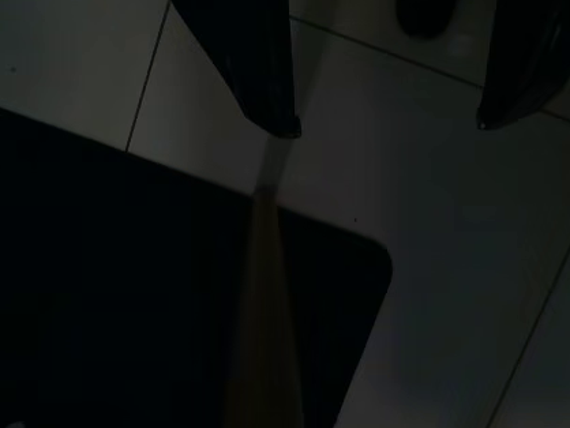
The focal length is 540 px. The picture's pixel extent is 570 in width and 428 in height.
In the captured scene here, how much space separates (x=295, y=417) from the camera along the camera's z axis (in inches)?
12.49

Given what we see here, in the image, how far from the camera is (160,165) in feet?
2.413

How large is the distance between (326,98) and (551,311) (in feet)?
1.382

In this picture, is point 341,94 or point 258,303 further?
point 341,94

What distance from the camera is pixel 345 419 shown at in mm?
795

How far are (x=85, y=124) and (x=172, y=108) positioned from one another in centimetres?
12.1

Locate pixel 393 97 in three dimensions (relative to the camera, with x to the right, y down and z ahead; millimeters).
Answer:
(137, -147, 665)

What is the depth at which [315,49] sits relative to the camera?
2.188ft

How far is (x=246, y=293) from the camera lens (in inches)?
18.48

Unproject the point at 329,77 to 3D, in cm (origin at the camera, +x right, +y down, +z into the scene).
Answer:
(5.7, -17.3, 67.3)

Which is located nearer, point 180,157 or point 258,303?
point 258,303

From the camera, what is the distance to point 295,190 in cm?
71.7

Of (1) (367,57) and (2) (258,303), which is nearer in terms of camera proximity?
(2) (258,303)

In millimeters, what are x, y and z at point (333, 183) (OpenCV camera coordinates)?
(65, -41, 706)

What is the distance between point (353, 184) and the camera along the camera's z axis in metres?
0.702

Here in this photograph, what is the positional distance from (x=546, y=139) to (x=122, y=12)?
1.842 ft

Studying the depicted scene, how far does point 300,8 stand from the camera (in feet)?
2.160

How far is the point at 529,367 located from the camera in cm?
73.4

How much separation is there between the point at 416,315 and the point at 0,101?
2.057ft

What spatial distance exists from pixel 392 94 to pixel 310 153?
12.9 cm

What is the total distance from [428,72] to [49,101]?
495mm
